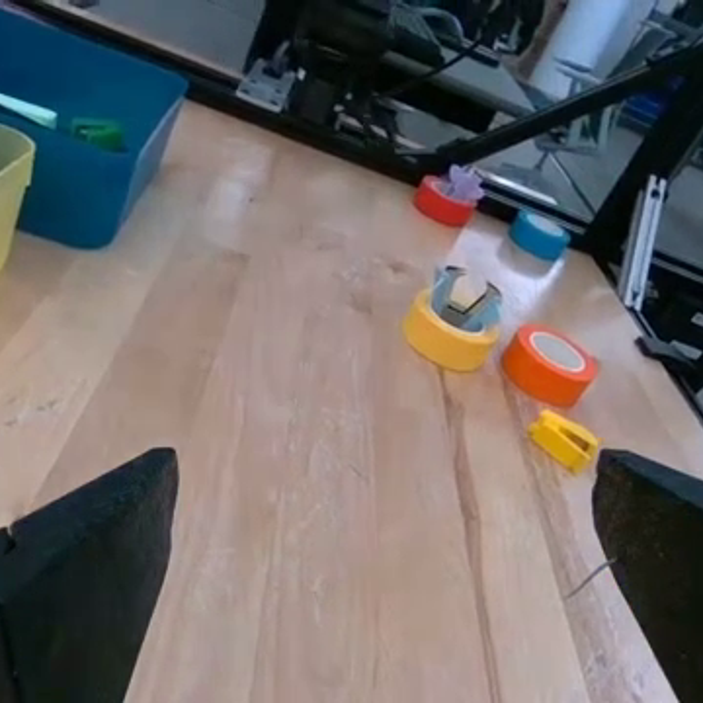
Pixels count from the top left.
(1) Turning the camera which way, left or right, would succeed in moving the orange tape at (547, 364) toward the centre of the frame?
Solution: right
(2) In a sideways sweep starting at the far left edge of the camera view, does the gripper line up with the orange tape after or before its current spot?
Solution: after
